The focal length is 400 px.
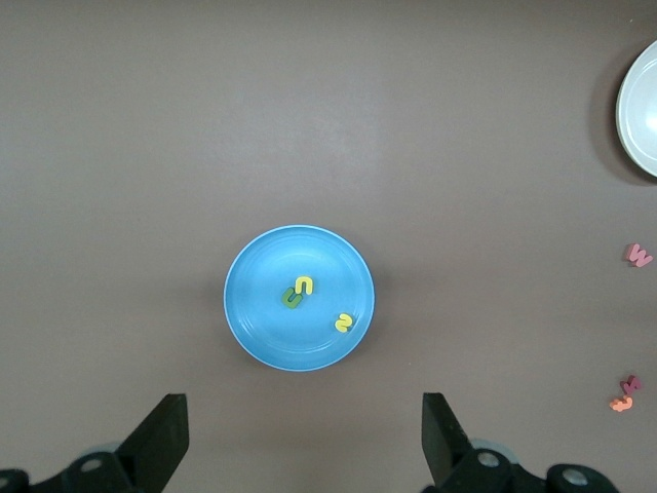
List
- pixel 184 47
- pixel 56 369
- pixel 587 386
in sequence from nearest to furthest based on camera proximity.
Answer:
pixel 184 47 → pixel 56 369 → pixel 587 386

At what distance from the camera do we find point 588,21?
1.721 feet

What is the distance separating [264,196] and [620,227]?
19.86 inches

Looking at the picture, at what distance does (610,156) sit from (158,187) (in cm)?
61.8

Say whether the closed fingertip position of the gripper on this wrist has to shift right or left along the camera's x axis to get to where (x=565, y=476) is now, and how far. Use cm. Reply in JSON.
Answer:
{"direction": "right", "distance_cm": 6.7}

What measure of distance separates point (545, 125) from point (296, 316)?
42.9 cm

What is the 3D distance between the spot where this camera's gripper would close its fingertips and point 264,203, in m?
0.395

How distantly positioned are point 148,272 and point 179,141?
0.180 m

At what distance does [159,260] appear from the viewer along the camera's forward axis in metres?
0.533

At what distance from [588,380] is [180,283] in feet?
2.005

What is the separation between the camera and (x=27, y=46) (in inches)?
19.30

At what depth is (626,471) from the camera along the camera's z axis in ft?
2.011

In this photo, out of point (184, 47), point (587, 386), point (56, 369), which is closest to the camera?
point (184, 47)

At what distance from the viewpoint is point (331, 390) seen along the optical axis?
1.869 feet

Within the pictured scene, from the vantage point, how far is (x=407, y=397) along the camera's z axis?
577 millimetres

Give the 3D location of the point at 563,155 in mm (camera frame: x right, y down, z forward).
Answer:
(320, -132, 545)

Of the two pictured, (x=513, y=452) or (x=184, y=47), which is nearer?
(x=184, y=47)

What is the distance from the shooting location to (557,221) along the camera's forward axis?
1.825ft

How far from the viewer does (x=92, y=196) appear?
0.517 meters

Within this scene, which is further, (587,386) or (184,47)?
(587,386)

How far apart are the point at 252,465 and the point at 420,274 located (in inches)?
14.55

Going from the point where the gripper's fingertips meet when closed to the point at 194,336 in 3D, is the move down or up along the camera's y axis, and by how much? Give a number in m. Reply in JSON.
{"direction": "down", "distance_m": 0.056}

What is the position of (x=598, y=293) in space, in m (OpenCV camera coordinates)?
(0.389, 0.061, 0.573)

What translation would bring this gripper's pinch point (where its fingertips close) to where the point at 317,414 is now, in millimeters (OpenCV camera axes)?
(-10, 174, 409)

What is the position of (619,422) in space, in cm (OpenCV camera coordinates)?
(43.9, 26.2, 60.2)

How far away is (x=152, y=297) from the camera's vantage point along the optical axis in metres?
0.538

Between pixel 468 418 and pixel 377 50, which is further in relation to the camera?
pixel 468 418
